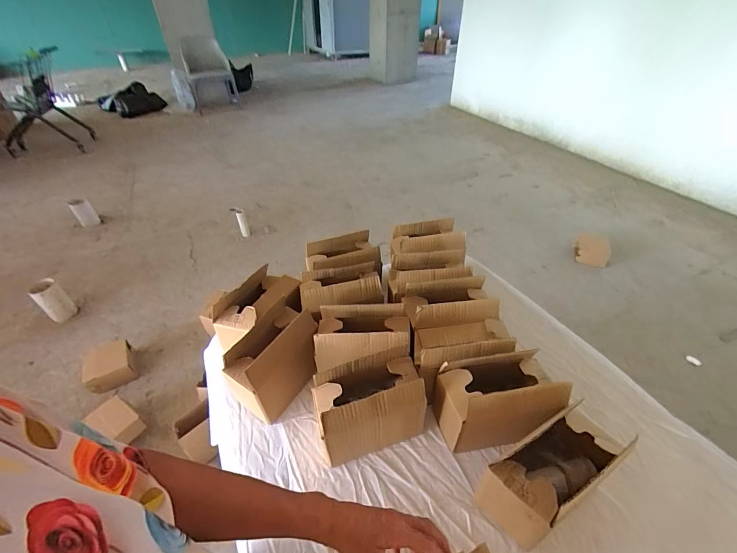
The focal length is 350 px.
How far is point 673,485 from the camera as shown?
22.96 inches

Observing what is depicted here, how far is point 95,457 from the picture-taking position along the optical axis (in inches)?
10.13

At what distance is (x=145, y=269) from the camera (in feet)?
7.157

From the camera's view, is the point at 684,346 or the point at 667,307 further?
the point at 667,307

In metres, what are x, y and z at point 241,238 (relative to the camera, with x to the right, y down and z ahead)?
(-0.861, -0.255, 2.358)

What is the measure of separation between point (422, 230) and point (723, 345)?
72.40 inches

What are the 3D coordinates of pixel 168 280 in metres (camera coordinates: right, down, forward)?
(-1.209, 0.026, 2.112)

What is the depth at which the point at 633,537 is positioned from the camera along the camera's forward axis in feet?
1.738

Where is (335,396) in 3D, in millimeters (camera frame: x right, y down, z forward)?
(-55, 202, 582)

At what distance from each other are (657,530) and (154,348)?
1886 mm

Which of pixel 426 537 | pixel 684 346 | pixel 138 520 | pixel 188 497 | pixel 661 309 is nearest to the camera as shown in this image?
pixel 138 520

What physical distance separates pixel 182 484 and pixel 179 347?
1.547 meters

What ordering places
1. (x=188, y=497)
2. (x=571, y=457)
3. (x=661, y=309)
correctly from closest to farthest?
(x=188, y=497) < (x=571, y=457) < (x=661, y=309)

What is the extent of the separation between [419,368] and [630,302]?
71.80 inches

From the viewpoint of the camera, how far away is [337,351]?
2.149 feet

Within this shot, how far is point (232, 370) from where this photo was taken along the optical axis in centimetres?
63.8

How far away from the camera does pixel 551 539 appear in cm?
52.4

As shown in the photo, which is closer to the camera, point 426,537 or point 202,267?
point 426,537

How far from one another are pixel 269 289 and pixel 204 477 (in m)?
0.489

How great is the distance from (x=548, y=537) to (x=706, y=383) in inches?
62.70

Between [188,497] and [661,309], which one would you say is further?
[661,309]

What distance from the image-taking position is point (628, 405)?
684mm

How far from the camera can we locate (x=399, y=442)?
0.647 meters
